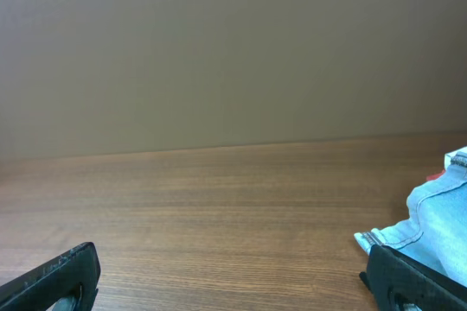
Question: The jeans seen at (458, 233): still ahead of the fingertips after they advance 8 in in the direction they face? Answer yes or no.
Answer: no

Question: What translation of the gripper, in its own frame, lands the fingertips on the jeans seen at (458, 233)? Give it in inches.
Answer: right: 8.4 in, down: 4.4 in, forward: 5.7 in

